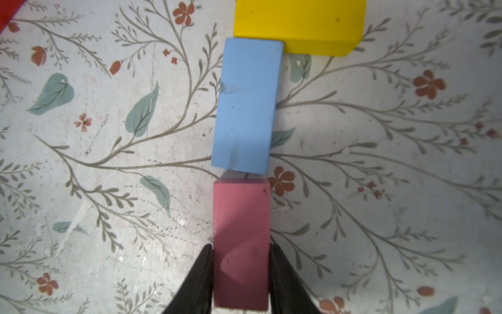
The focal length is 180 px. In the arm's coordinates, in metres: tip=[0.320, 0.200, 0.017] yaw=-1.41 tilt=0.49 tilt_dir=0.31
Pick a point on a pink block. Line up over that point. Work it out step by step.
Pink block: at (240, 242)
Spot straight below the gripper: (244, 254)
Gap right in the picture ≈ -0.002 m
Gap up in the picture ≈ 0.009 m
Picture right, in the arm's axes = (cos(yaw), sin(yaw)) = (cos(-1.41), sin(-1.41)) = (0.160, -0.987)
Picture up, in the arm's axes = (-sin(yaw), cos(yaw)) = (0.987, 0.160)
Move = gap right × picture right + gap up × picture up = -0.002 × (0.160, -0.987) + 0.009 × (0.987, 0.160) = (0.009, 0.003) m
Target = tip + move = (0.320, 0.200) + (0.009, 0.003) = (0.329, 0.203) m
Distance to move = √(0.009² + 0.003²) = 0.009 m
Lined up to begin with (within 0.02 m)? 0.009 < 0.02, so yes
